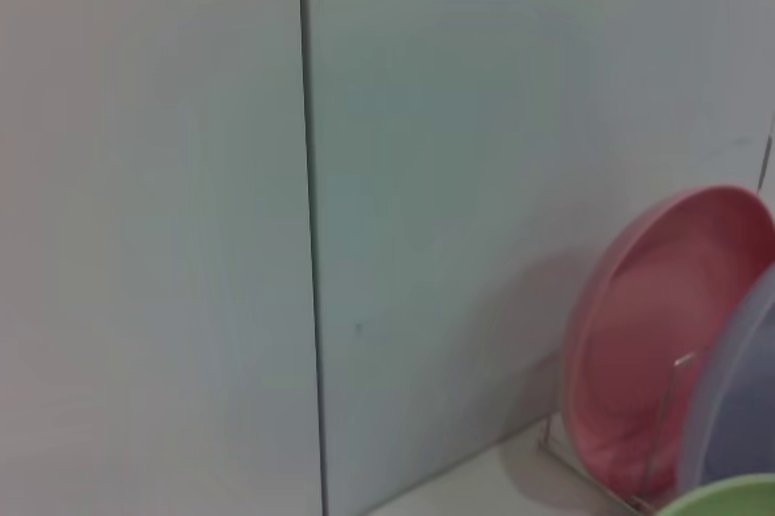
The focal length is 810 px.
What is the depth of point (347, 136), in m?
0.392
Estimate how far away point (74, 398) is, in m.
0.357
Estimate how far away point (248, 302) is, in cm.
39.2
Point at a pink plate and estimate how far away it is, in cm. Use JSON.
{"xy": [655, 343], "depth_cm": 50.7}
